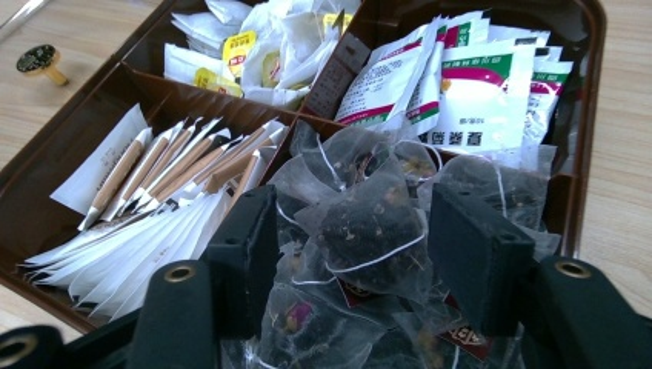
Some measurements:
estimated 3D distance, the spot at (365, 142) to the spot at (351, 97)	6 cm
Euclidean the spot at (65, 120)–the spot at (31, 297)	10 cm
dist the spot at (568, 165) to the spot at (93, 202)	24 cm
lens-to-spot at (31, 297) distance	14 cm
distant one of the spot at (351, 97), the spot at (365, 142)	the spot at (351, 97)
